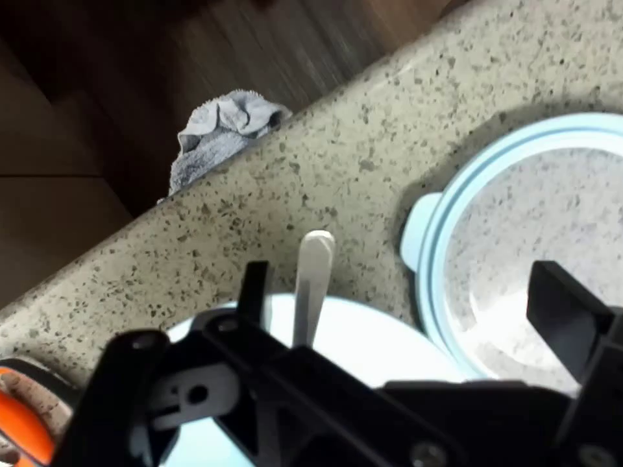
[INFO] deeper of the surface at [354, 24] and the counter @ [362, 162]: The surface at [354, 24].
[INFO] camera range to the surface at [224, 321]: 0.116 metres.
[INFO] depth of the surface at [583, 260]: 0.285 metres.
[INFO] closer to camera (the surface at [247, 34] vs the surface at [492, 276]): The surface at [492, 276].
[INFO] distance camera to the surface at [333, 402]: 0.084 metres.
